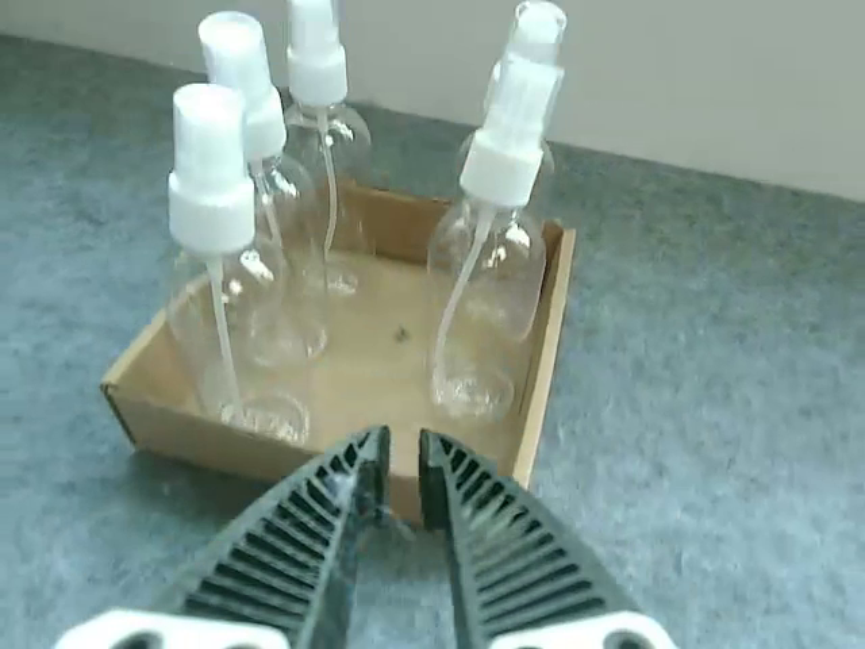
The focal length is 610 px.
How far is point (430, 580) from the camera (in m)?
0.213
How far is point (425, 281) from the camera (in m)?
0.319
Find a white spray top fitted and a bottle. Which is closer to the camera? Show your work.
White spray top fitted: at (211, 199), depth ≈ 16.1 cm
Bottle: at (329, 135), depth ≈ 24.9 cm
Compare the depths: 16.1 < 24.9
Closer: white spray top fitted
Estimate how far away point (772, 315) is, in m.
0.321
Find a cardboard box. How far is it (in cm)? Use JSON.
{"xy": [371, 377], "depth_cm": 27.2}
